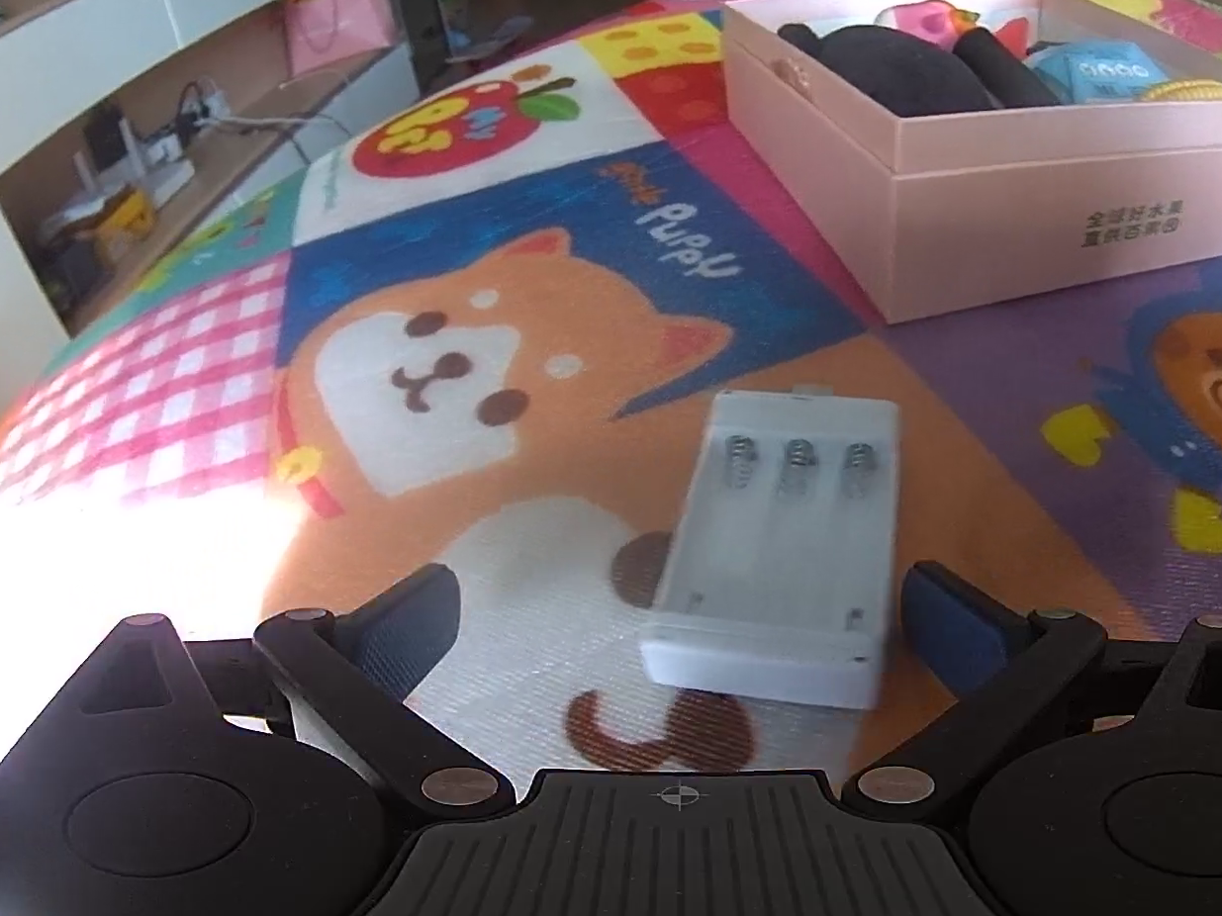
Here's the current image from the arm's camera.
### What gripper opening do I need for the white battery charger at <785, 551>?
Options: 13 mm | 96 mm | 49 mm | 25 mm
49 mm

